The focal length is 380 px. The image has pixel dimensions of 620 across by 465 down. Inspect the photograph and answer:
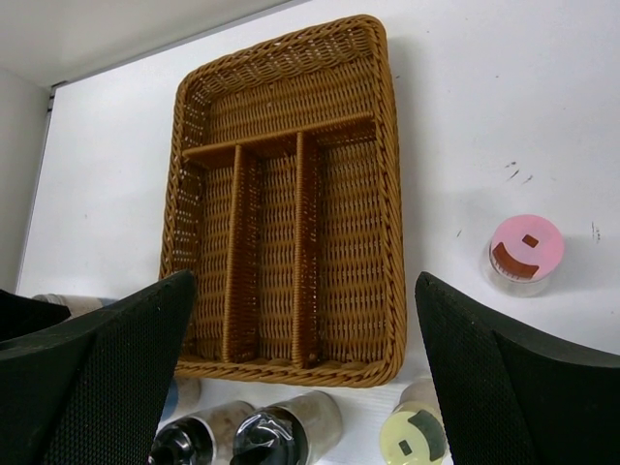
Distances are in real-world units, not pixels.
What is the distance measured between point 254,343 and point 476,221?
0.922 feet

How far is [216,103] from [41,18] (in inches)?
13.69

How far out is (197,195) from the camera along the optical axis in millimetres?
521

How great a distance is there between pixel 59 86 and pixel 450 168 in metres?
0.799

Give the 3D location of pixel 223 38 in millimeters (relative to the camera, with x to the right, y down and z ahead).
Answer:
(-152, -305, 602)

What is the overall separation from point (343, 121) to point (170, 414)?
1.280 feet

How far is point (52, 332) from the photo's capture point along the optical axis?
3.39 inches

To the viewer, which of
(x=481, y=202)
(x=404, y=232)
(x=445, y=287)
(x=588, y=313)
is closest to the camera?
(x=445, y=287)

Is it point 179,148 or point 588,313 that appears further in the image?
point 179,148

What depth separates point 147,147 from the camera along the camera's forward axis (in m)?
0.615

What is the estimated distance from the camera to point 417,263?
1.323 feet

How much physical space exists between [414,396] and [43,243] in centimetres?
68.1

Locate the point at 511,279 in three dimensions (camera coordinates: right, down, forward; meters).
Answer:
(0.146, 0.037, 0.284)

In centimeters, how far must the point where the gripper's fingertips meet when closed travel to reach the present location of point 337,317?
27.8

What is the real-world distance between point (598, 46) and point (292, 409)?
0.462m

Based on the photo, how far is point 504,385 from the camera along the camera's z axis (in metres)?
0.077

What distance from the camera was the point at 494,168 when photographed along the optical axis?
392 millimetres

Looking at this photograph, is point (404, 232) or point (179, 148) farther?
point (179, 148)

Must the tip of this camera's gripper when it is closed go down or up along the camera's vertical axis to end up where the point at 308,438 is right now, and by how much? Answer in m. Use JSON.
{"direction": "down", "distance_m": 0.162}

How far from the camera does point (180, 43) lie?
648 mm

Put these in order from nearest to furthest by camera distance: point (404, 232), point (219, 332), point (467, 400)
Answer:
point (467, 400)
point (404, 232)
point (219, 332)

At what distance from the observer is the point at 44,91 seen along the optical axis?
2.629 ft

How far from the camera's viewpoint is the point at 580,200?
354 mm

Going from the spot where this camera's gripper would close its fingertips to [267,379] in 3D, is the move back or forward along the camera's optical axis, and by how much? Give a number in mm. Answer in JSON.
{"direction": "forward", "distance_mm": 226}

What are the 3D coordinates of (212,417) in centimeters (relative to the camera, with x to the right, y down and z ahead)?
(-10.9, 19.2, 38.8)

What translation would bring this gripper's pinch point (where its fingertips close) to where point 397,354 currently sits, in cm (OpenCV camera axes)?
(7.5, 9.0, 18.3)

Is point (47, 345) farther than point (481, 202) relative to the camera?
No
